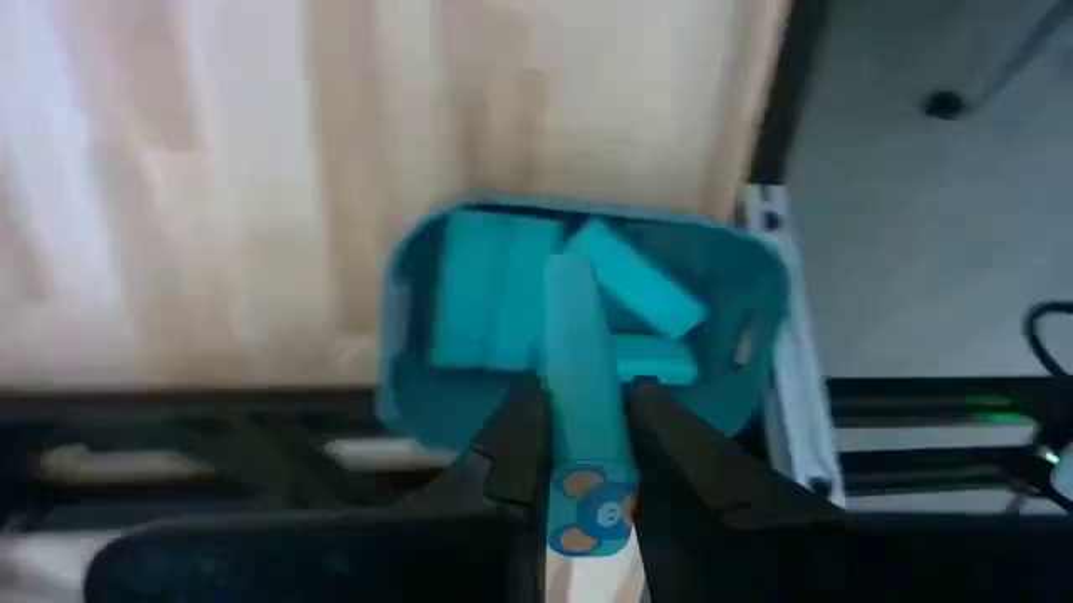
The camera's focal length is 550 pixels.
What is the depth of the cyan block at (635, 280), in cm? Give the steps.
Real size ≈ 2.2 cm
Opposite edges: (620, 300), (651, 263)
Size in the image = √((651 - 620)² + (300 - 263)²) = 48 px
Depth = focal length · real size / size in the image = 550 · 2.2 / 48 = 25.2 cm
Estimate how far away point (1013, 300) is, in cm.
146.9
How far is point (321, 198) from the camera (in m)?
0.23
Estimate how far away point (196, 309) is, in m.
0.24
